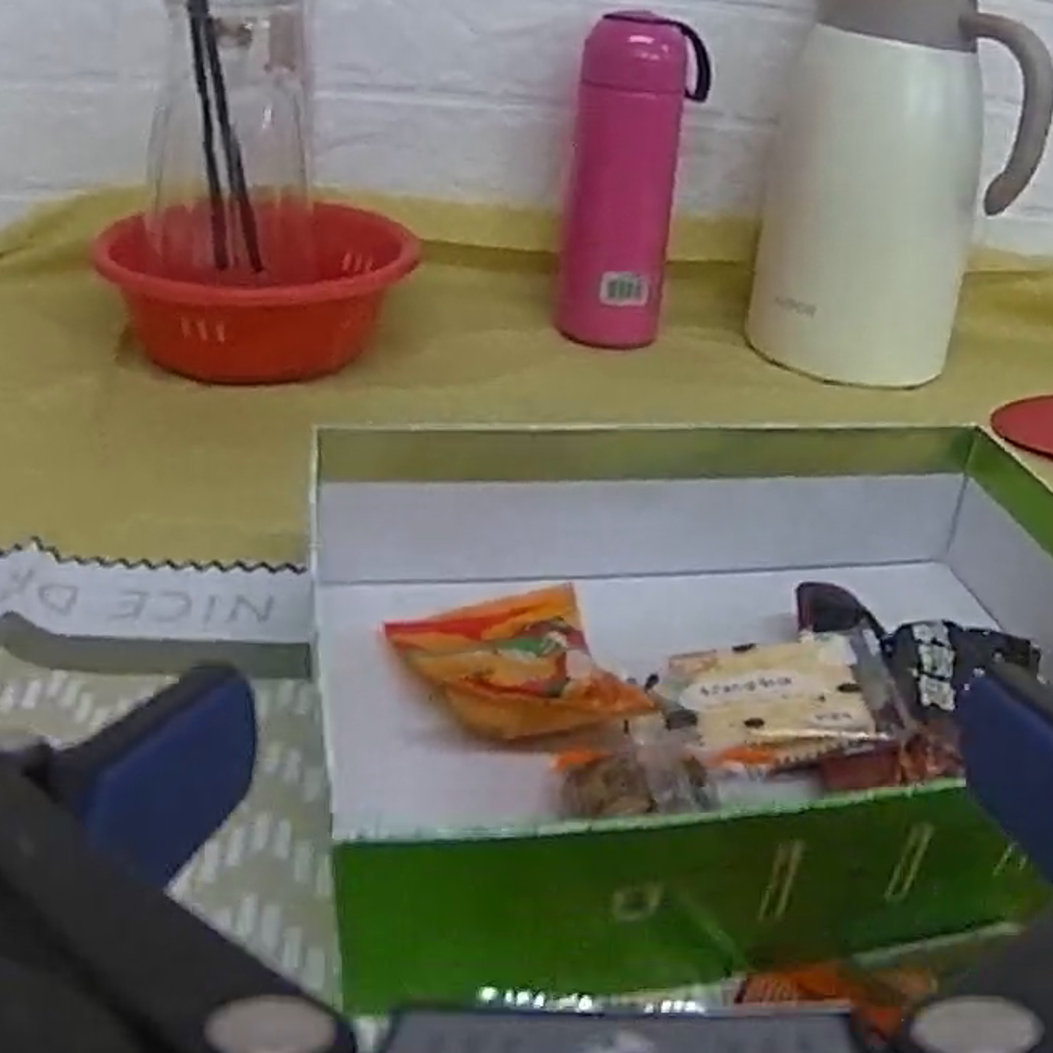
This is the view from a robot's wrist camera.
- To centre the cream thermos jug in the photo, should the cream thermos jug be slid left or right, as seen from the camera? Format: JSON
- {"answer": "left"}
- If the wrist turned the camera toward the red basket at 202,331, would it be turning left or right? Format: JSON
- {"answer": "left"}
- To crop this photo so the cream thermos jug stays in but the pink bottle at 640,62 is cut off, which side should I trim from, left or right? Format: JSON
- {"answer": "left"}
